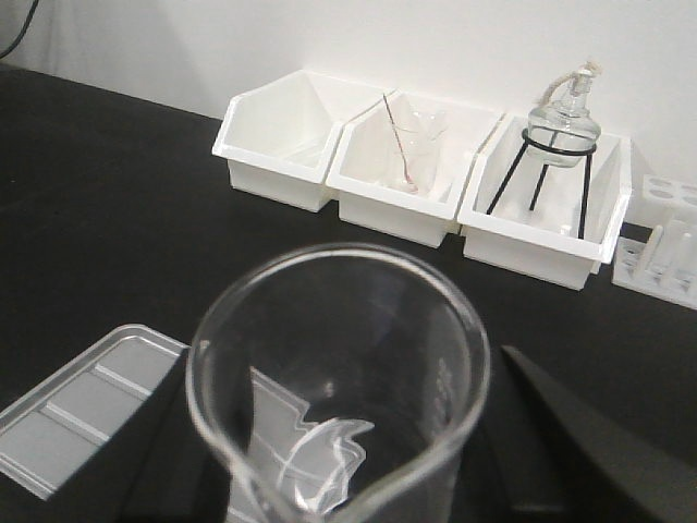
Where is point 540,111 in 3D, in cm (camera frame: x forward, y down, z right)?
(60.3, -14.7, 21.4)

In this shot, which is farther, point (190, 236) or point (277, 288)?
point (190, 236)

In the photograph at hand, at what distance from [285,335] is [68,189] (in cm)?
64.7

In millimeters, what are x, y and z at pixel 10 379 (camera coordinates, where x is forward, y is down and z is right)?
(408, 103, -255)

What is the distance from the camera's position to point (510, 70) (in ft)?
2.317

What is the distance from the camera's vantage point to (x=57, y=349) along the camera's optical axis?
439mm

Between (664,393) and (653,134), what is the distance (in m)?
0.355

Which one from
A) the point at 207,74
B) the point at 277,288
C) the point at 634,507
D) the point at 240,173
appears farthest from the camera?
the point at 207,74

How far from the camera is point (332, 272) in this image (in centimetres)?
12.0

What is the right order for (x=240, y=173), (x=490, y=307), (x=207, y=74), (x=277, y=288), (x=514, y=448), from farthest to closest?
(x=207, y=74)
(x=240, y=173)
(x=490, y=307)
(x=277, y=288)
(x=514, y=448)

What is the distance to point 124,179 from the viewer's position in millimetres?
704

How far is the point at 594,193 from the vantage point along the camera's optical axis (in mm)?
638

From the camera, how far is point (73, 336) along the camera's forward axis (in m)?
0.452

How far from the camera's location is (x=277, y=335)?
0.391ft

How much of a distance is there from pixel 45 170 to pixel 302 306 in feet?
2.324

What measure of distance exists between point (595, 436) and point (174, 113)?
94.8cm

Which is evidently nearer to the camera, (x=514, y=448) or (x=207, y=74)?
(x=514, y=448)

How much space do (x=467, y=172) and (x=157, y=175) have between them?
40.9cm

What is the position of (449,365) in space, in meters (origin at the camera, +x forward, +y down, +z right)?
(0.107, 0.024, 0.020)

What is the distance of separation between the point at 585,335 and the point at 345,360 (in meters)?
0.453

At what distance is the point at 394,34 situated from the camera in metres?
0.746

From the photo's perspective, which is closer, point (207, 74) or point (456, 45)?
point (456, 45)

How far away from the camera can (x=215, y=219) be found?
2.092ft
